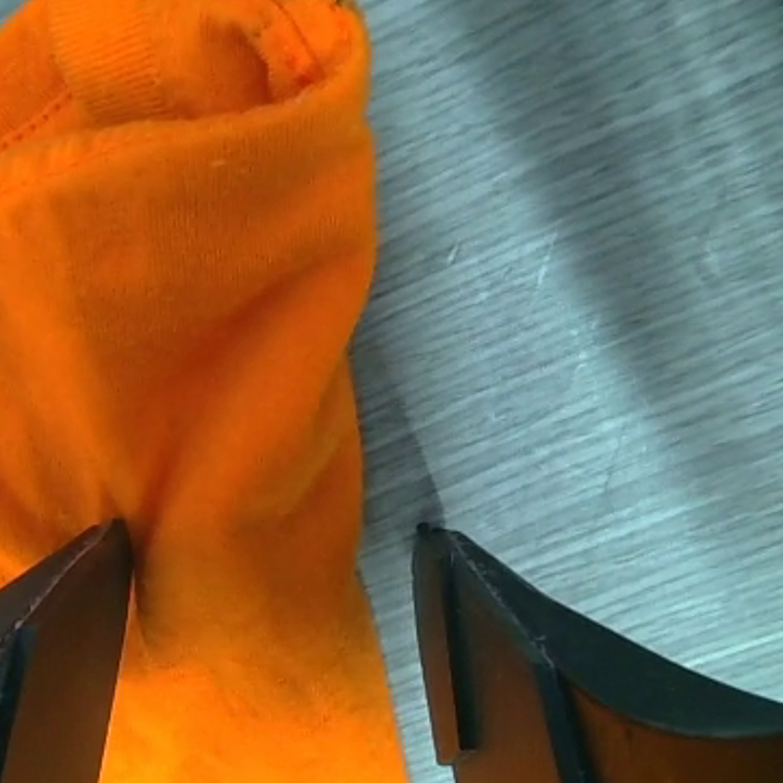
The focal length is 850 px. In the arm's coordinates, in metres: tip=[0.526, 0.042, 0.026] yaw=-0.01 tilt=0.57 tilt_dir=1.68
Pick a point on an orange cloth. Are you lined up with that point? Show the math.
Orange cloth: pixel (63, 309)
Going straight down, the gripper lands at: (271, 546)
Error right in the picture ~ -0.028 m
Error up in the picture ~ 0.043 m
Picture right, in the arm's axes = (cos(yaw), sin(yaw)) = (cos(-0.01), sin(-0.01)) = (1.000, -0.010)
Picture up, in the arm's axes = (-sin(yaw), cos(yaw)) = (0.010, 1.000)
Move = error right * picture right + error up * picture up = -0.028 * (1.000, -0.010) + 0.043 * (0.010, 1.000) = (-0.028, 0.043) m
Target = tip + move = (0.526, 0.042) + (-0.028, 0.043) = (0.498, 0.085) m
Distance to move = sqrt((-0.028)**2 + 0.043**2) = 0.051 m
Lined up (within 0.02 m)? 0.051 >= 0.02, so no
